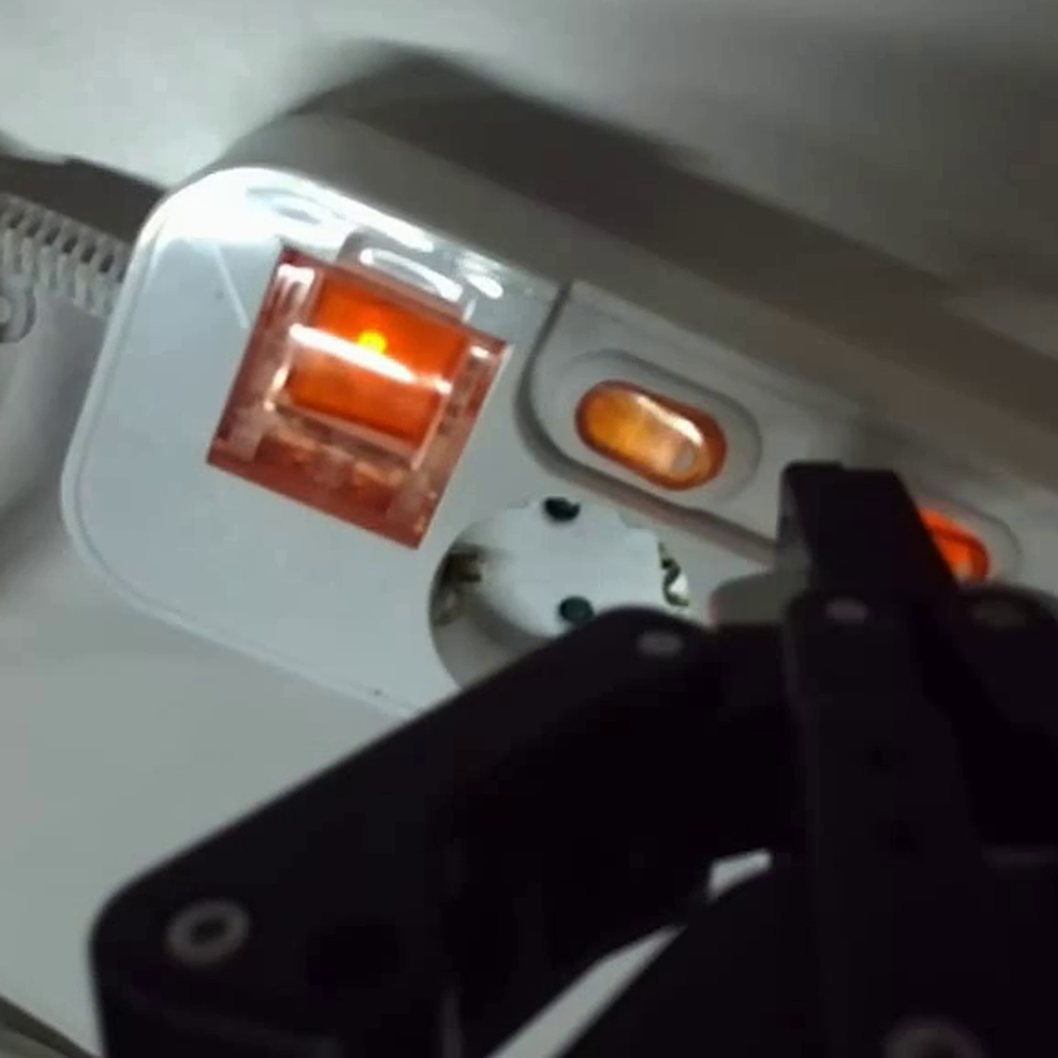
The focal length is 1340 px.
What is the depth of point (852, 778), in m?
0.095
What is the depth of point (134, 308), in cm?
18.3
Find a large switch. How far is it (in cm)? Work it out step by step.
Position in the image: (361, 392)
Endpoints: (248, 349), (468, 440)
Span in the image = sqrt((468 - 248)**2 + (440 - 349)**2) = 238 px
Physical span ~ 3.3 cm
Depth = focal length * physical span / span in the image = 1340 * 3.3 / 238 = 18.6 cm
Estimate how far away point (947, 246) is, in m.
0.214
